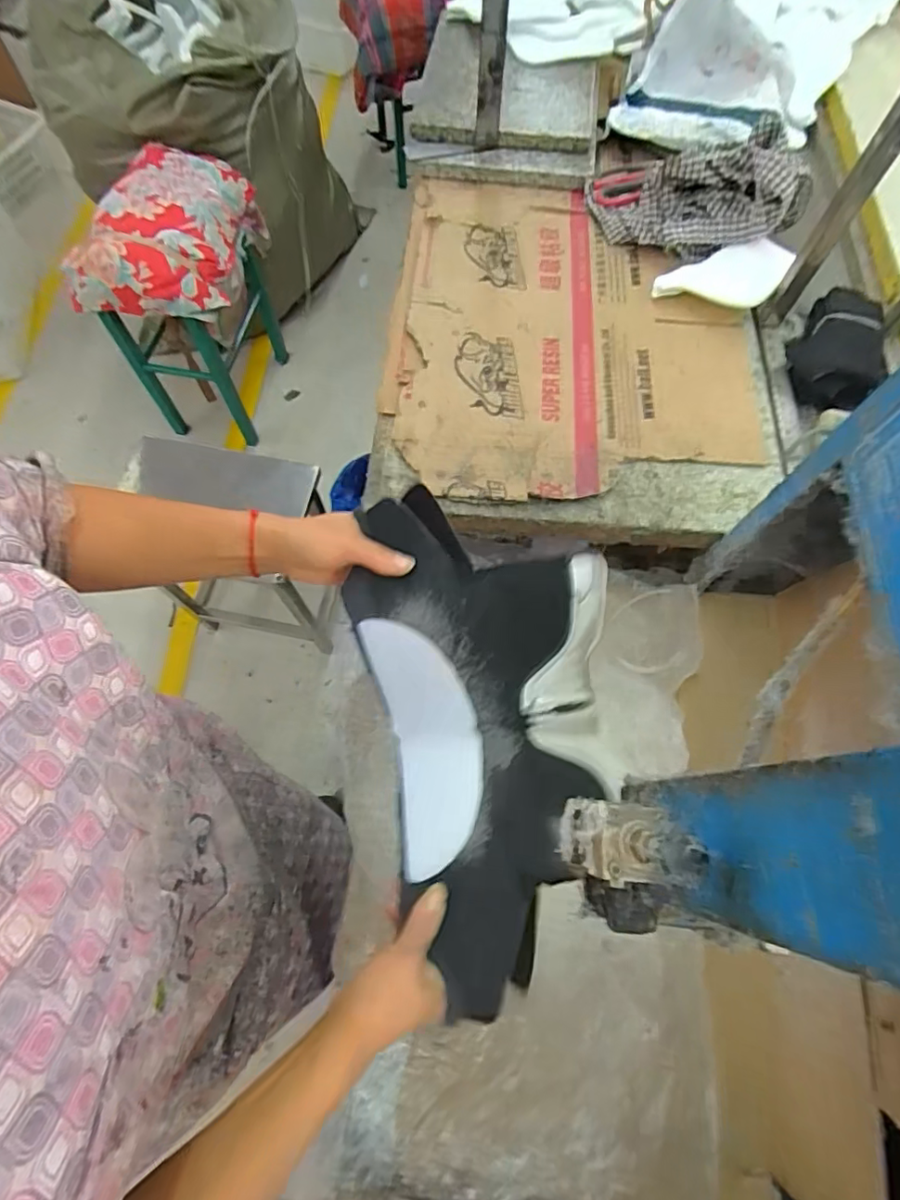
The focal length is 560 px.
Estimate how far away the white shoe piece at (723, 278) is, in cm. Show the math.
Endpoints: (650, 294), (793, 263)
Actual size ≈ 21.4 cm
Size in pixels = √((793 − 650)² + (294 − 263)²) = 146 px
Depth = focal length × actual size ÷ size in pixels = 560 × 21.4 ÷ 146 = 82.1 cm
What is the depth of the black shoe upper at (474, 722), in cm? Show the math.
Endpoints: (434, 497), (447, 1020)
Actual size ≈ 39.6 cm
Size in pixels = √((447 − 434)² + (1020 − 497)²) = 523 px
Depth = focal length × actual size ÷ size in pixels = 560 × 39.6 ÷ 523 = 42.4 cm
